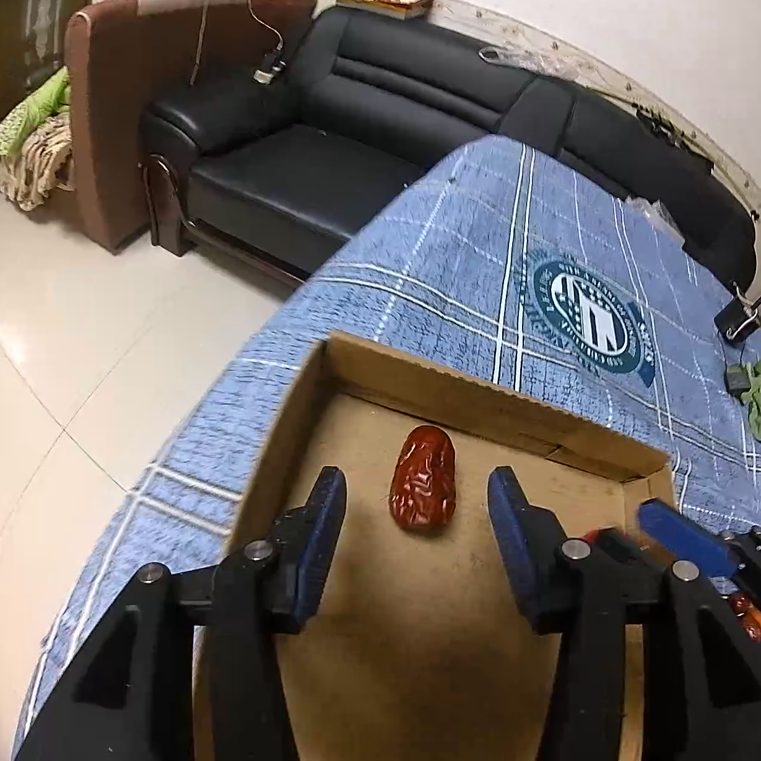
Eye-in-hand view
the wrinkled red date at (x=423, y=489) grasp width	2.5cm
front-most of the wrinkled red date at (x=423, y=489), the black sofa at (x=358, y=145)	the wrinkled red date
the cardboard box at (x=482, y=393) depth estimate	16.3cm
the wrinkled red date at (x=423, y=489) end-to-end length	4.4cm
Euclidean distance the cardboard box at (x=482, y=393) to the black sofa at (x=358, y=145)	120.0cm
